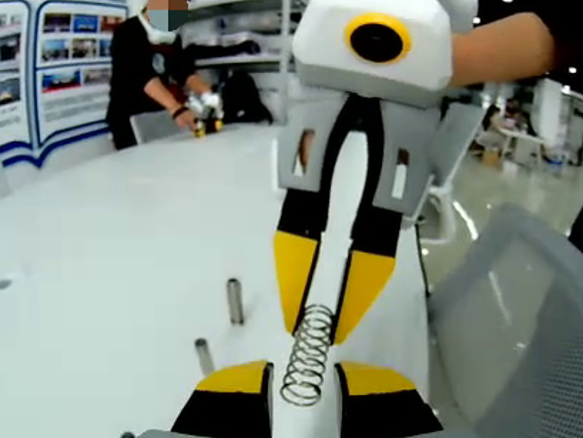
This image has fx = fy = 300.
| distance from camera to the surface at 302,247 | 13.7 cm |
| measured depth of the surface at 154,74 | 125.4 cm |
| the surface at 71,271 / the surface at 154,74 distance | 122.7 cm |
